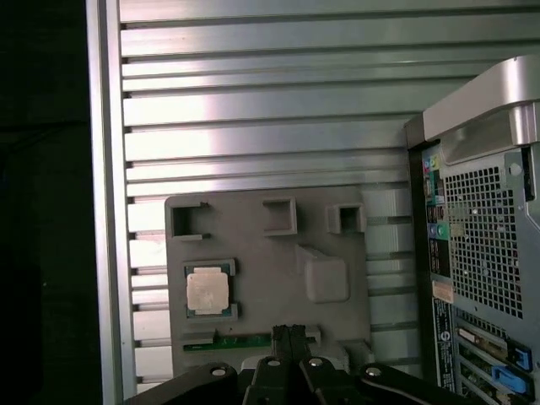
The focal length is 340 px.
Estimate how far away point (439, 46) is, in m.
0.382
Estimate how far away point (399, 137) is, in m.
0.379
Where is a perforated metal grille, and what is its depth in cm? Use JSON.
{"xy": [478, 204], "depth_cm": 27.6}
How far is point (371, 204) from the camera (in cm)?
37.7
